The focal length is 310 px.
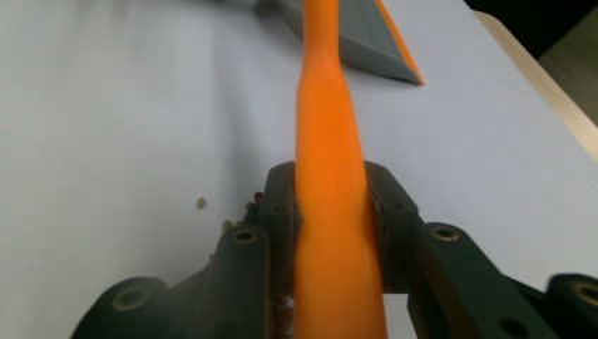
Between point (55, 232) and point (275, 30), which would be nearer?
point (55, 232)

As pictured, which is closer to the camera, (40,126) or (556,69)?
(40,126)

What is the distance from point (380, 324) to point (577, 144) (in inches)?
13.26

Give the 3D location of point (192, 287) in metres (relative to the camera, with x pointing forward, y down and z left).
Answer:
(0.064, 0.025, 0.022)

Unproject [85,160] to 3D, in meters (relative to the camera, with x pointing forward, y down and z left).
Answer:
(0.162, -0.004, 0.113)

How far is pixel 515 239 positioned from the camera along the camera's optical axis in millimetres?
201

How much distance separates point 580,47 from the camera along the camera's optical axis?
117.5 centimetres

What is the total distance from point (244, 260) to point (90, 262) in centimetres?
11.1

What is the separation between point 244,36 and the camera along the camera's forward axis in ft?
0.87

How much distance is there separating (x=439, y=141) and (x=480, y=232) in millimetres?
78

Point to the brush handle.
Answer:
(329, 175)

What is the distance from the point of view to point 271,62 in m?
0.25

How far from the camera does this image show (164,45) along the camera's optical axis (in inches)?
9.14

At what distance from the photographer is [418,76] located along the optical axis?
0.28 m

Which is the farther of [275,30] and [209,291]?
[275,30]

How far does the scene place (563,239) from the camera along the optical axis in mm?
211

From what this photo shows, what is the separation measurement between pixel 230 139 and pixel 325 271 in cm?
13.9

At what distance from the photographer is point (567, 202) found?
0.23 meters

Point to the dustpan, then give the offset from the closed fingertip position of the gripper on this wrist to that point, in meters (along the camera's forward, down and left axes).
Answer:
(365, 36), offset (0.199, -0.142, -0.060)
